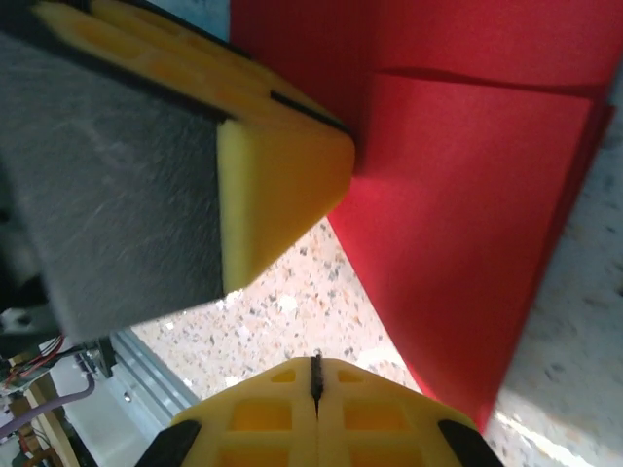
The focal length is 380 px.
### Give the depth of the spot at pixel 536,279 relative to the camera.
It's about 7.6 cm away.

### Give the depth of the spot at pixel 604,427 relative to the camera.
It's about 7.8 cm away.

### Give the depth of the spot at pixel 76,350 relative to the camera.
It's about 41.3 cm away.

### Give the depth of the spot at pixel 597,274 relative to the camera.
It's about 7.0 cm away.

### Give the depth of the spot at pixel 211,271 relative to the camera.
It's about 7.1 cm away.

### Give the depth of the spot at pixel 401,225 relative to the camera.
It's about 9.2 cm away.

